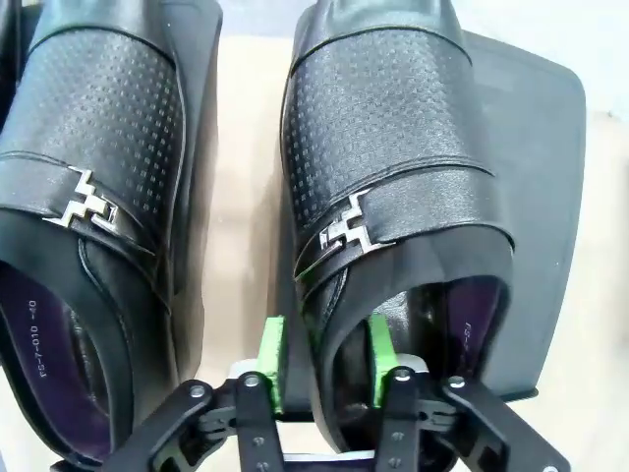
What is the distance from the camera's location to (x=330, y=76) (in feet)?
0.473

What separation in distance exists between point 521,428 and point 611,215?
40.4 cm

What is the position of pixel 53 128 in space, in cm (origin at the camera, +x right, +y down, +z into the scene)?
(-10.2, -4.3, 10.8)

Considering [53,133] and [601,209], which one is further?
[601,209]

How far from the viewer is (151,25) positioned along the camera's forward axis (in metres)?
0.140

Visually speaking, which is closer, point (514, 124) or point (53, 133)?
point (53, 133)

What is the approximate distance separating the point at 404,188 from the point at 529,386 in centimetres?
22.7

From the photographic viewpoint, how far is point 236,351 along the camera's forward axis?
0.267 meters

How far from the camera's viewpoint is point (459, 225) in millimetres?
104

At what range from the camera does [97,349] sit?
0.358ft

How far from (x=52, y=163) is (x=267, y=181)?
0.605ft

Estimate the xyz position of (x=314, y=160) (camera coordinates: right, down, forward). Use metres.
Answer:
(0.000, -0.031, 0.141)

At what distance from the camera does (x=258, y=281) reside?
0.893 feet

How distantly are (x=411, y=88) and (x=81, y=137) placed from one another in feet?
0.436

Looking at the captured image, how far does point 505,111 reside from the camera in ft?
0.623

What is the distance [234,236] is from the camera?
27.2cm

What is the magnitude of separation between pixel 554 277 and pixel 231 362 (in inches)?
10.00

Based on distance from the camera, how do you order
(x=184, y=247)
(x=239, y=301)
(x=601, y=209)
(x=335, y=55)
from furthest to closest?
(x=601, y=209), (x=239, y=301), (x=184, y=247), (x=335, y=55)

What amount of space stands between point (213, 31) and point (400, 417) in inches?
7.83

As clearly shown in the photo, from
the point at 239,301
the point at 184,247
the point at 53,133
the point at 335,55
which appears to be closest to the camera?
the point at 53,133

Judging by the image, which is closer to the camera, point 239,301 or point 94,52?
point 94,52

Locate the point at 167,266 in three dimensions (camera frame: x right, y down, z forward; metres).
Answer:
(-0.067, 0.013, 0.155)

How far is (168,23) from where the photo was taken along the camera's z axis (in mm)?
158
